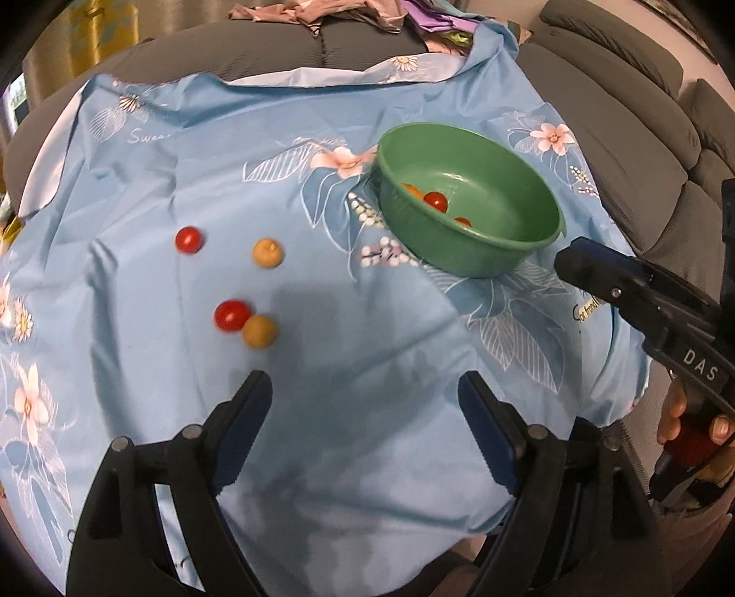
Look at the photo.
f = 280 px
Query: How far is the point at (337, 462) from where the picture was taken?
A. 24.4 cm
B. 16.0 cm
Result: B.
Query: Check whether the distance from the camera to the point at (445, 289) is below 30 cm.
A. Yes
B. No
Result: A.
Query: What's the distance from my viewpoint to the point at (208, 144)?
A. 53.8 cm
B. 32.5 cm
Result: B.
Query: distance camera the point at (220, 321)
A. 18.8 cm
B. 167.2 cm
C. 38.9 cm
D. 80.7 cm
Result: A.
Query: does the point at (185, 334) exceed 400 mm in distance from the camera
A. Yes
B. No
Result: B.
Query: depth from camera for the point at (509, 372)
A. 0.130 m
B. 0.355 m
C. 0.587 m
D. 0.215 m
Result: D.
